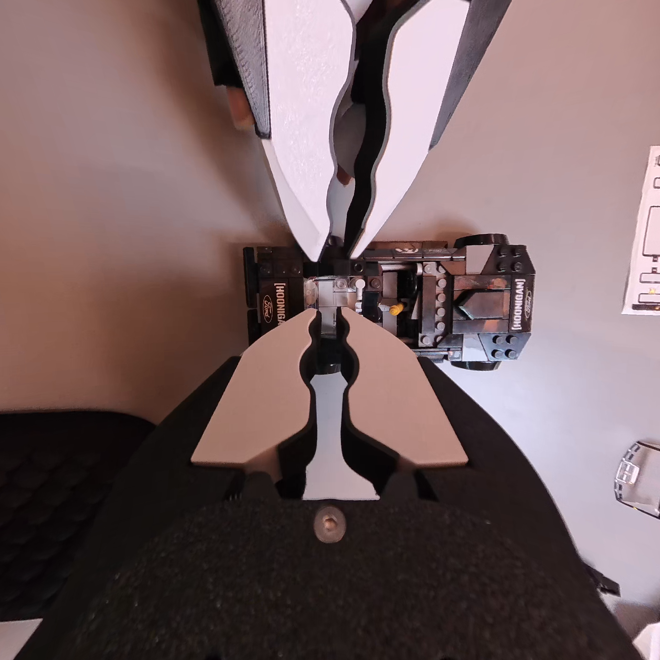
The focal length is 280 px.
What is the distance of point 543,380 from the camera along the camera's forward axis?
19.3 centimetres

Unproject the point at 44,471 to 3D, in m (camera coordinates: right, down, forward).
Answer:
(-0.163, 0.081, 0.158)

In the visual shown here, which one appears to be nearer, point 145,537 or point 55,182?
point 145,537

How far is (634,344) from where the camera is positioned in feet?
0.636

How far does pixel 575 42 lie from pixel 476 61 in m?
0.141

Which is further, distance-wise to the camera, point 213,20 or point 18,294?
point 18,294

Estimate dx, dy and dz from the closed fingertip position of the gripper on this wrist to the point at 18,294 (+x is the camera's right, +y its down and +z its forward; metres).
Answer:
(-0.186, -0.013, 0.021)

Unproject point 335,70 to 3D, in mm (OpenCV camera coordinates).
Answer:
(2, -82, 87)

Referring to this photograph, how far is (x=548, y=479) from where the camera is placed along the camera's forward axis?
203 mm

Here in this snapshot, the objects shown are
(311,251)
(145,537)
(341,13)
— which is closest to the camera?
(145,537)

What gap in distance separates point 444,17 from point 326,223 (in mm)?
73

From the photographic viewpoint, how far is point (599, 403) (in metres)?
0.198

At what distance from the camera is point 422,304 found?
153 mm

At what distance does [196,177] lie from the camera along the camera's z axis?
0.164 meters

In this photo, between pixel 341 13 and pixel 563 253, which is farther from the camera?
pixel 563 253

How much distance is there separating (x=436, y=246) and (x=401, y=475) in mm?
146

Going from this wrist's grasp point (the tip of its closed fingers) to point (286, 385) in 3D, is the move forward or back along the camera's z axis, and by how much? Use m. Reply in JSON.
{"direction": "back", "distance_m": 0.060}

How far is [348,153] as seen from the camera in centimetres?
16.5

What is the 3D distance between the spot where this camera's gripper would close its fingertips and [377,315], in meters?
0.028

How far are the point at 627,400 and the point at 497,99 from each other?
22.3 cm

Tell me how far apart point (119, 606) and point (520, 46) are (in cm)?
28.4

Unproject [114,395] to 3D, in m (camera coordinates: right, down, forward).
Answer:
(-0.137, 0.042, 0.176)

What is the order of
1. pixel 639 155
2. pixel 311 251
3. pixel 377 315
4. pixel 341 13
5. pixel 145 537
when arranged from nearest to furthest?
pixel 145 537, pixel 341 13, pixel 311 251, pixel 377 315, pixel 639 155

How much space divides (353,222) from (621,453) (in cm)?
25.9

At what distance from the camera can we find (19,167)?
0.157 m

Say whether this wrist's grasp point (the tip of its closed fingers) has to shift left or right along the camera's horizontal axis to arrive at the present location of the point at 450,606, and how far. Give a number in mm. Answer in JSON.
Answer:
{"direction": "right", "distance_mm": 18}

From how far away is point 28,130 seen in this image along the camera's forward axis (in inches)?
6.09
